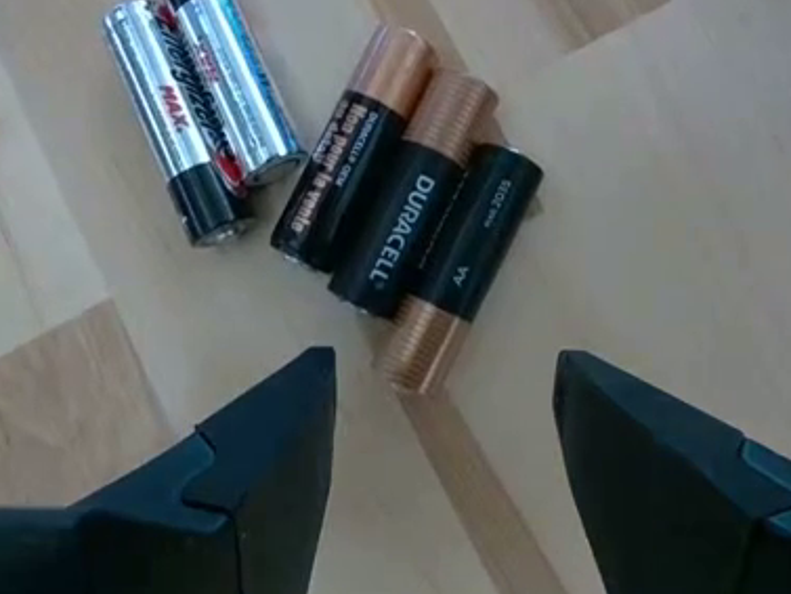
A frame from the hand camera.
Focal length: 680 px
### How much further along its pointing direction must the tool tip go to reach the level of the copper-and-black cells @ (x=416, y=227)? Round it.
2 cm

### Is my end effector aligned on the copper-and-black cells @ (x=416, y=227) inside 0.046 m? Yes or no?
yes

